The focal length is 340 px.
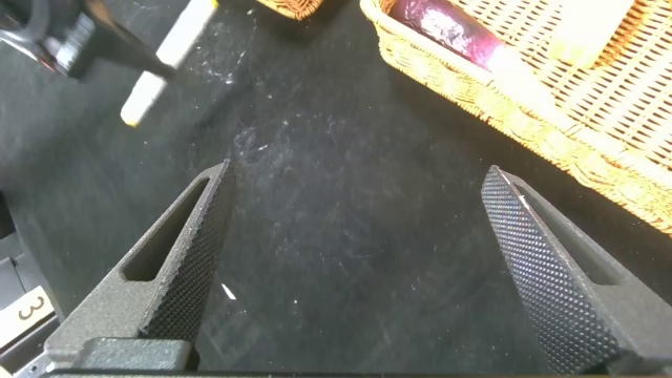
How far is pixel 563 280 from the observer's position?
76 millimetres

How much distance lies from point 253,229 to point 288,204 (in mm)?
45

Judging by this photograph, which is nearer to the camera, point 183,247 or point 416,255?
point 183,247

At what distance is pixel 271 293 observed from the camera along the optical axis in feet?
1.048

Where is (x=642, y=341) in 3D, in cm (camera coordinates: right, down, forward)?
(5.5, 2.7, 6.0)

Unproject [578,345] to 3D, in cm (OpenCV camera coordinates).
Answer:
(5.1, 3.2, 7.1)

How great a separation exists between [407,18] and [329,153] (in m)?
0.134

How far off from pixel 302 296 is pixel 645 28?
1.109 feet

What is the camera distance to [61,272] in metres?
0.430

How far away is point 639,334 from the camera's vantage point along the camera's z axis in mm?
61

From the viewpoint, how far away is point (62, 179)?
1.539 feet

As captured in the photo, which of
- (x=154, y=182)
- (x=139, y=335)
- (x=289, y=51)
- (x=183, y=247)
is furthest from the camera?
(x=154, y=182)

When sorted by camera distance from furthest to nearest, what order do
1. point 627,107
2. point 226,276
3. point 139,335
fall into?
point 226,276, point 627,107, point 139,335

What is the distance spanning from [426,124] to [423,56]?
0.060m

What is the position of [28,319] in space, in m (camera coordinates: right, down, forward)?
(-0.422, 0.176, 0.467)

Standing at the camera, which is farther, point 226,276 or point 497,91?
point 226,276

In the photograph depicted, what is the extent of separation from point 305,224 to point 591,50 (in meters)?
0.258

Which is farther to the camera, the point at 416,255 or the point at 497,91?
the point at 416,255

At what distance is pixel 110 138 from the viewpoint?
17.76 inches

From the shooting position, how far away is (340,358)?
283 millimetres

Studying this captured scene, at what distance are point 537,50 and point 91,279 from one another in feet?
1.719

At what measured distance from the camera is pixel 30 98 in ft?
1.788

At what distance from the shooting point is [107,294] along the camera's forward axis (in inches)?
2.96
